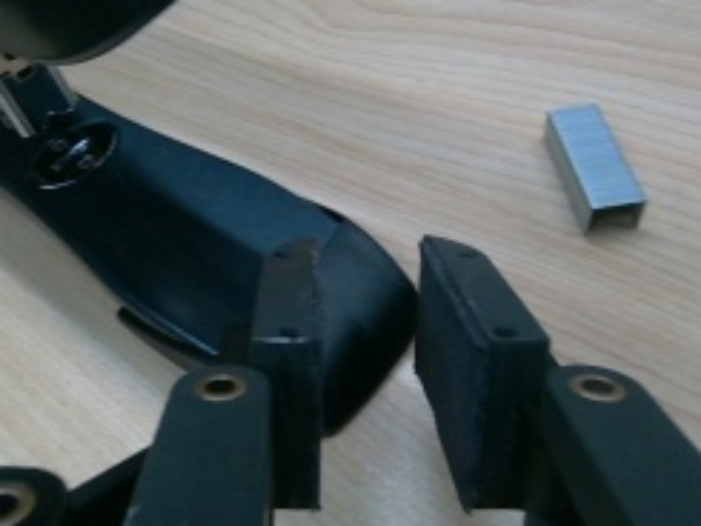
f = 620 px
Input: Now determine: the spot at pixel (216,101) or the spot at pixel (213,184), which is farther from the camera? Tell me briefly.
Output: The spot at pixel (216,101), I'd say.
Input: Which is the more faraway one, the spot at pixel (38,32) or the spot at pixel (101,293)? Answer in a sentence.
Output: That would be the spot at pixel (101,293).
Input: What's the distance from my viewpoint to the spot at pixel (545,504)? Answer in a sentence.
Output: I'd estimate 7.0 centimeters.
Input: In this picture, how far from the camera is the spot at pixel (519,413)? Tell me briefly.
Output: Around 7.5 centimeters.
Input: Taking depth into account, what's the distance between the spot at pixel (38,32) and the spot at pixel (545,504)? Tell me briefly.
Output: Straight line: 8.4 centimeters.
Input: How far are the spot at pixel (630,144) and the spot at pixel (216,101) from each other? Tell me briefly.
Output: About 12.7 centimeters apart.
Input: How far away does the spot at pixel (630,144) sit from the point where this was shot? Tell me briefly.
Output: Looks like 16.7 centimeters.
